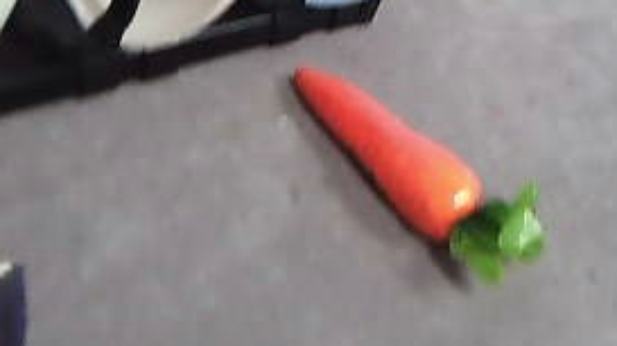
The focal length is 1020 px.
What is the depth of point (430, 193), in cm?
55.1
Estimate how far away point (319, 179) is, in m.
0.57
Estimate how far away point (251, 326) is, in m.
0.48
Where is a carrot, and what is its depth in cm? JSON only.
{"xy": [428, 182], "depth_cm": 55.4}
